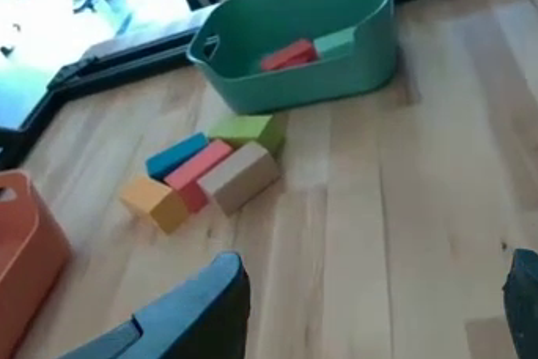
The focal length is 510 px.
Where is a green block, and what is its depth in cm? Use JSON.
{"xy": [241, 129], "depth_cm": 47.3}
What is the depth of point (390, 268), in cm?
34.5
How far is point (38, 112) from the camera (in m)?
0.693
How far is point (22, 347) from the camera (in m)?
0.397
